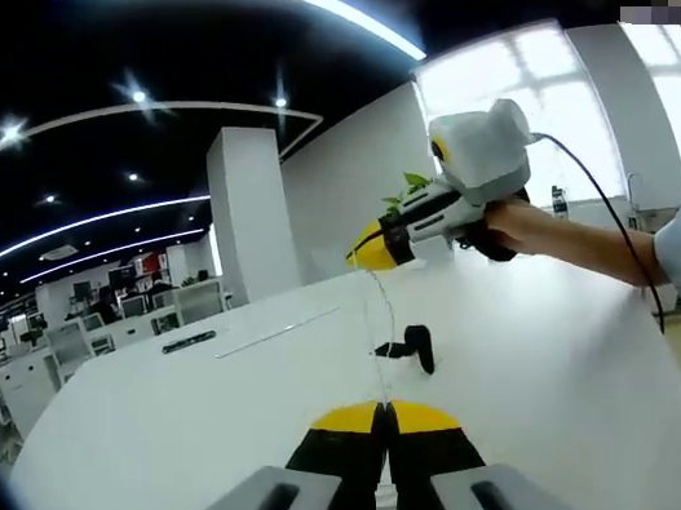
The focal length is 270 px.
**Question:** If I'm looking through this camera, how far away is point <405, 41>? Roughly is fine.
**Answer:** It's about 172 centimeters away.

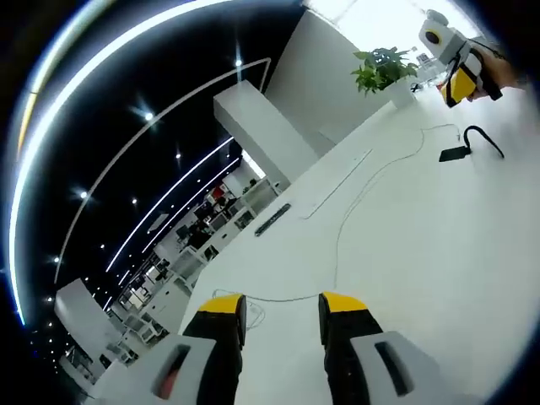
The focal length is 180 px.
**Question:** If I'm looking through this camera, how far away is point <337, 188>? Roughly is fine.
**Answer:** It's about 39 centimeters away.

